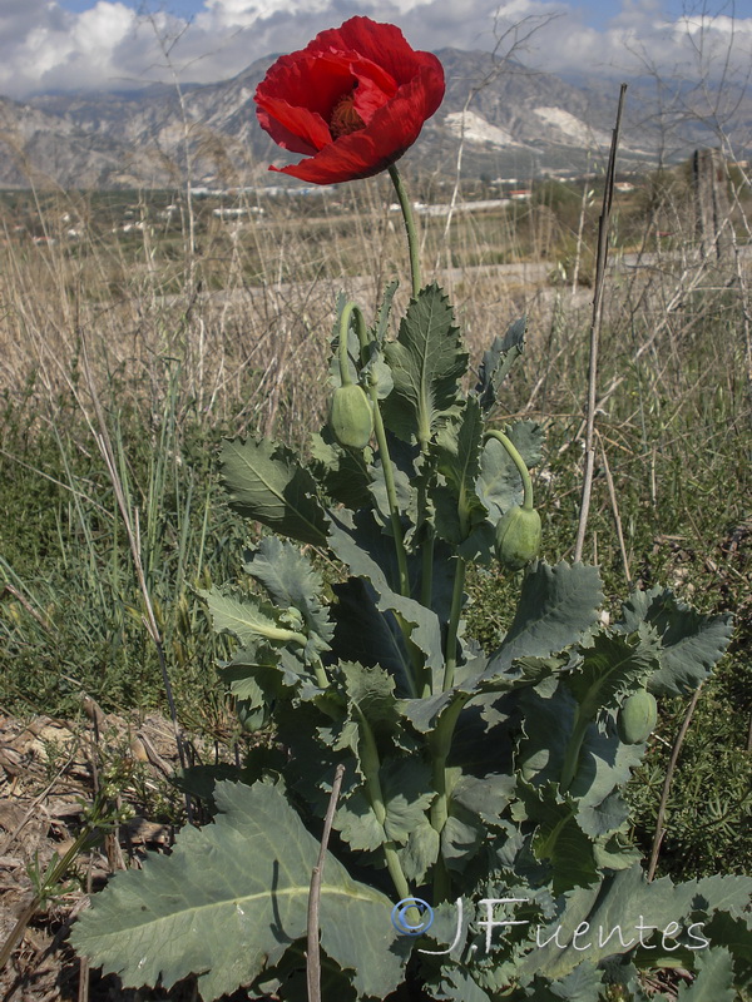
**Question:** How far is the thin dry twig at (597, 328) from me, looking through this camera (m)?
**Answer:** 0.748 m

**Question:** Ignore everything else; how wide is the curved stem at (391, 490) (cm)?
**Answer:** 0.6 cm

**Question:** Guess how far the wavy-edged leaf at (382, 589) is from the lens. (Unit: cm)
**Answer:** 69.6 cm

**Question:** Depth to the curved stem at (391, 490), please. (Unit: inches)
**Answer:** 27.9 in

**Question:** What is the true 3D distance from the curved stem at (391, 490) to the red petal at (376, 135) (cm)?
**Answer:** 18.4 cm

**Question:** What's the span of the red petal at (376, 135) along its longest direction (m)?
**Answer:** 0.080 m

